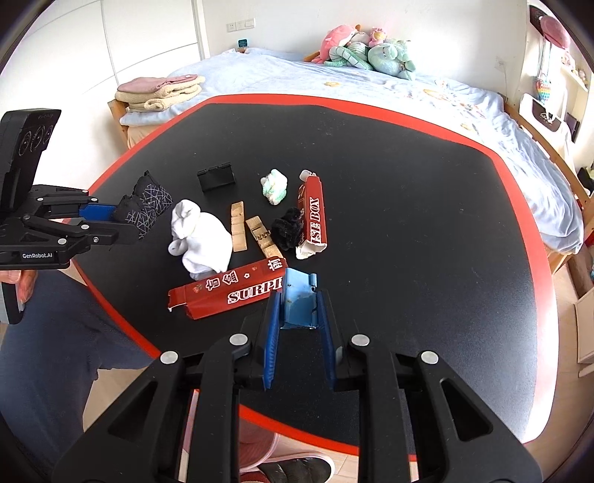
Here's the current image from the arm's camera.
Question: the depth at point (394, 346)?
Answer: About 135 millimeters from the camera.

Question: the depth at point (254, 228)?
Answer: About 196 millimeters from the camera.

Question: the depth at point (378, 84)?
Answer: About 759 millimeters from the camera.

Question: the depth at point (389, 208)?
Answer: About 213 millimeters from the camera.

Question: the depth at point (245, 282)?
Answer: About 156 millimeters from the camera.

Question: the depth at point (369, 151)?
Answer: About 280 millimeters from the camera.

